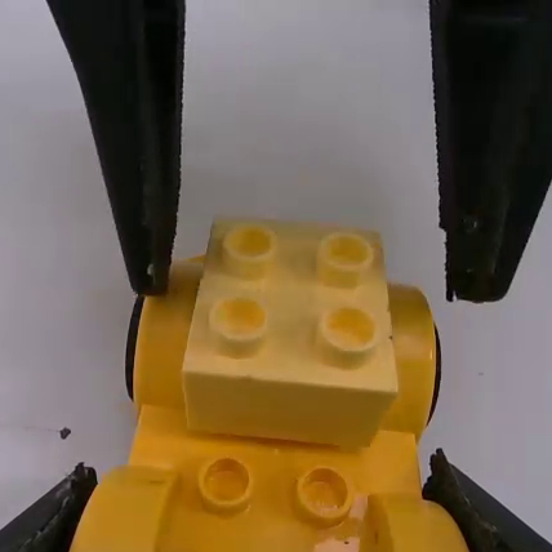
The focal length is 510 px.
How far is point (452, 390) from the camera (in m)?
0.125
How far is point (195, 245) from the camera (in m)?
0.148
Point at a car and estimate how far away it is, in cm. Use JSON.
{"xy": [307, 495], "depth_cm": 8.6}
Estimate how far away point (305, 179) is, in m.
0.173
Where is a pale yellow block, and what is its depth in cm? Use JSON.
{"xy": [290, 350], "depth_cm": 8.0}
